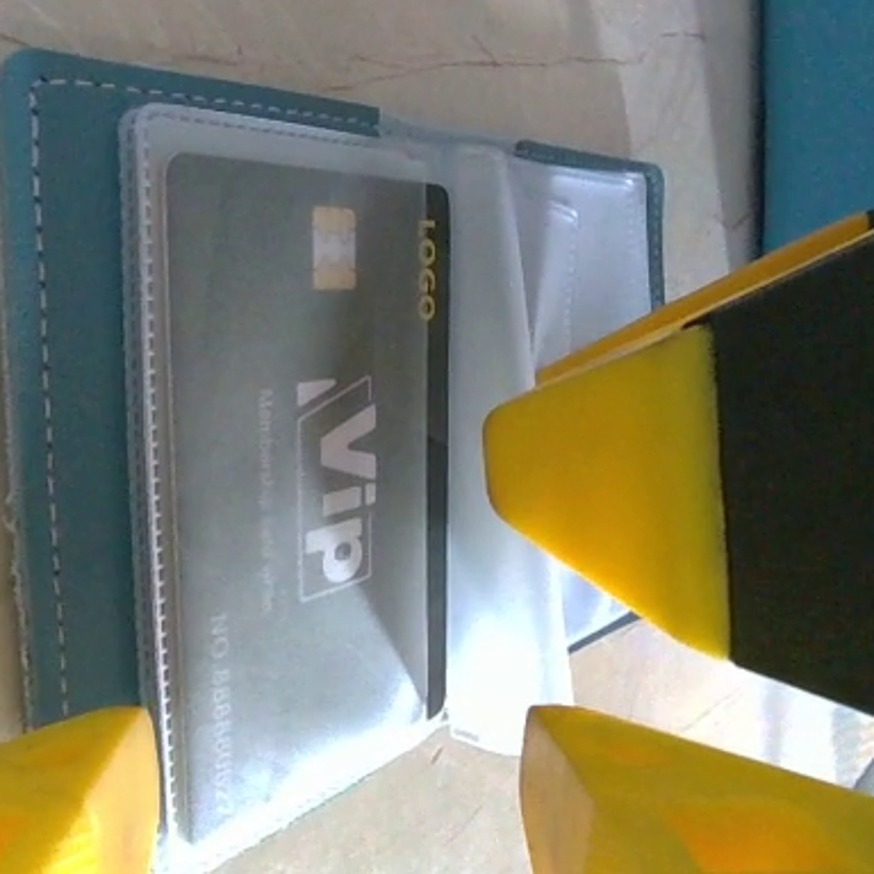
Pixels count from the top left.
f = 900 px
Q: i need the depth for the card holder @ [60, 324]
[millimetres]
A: 96
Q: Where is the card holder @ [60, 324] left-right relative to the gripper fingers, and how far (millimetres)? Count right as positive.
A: -30
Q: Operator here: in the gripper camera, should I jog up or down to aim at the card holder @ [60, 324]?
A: up
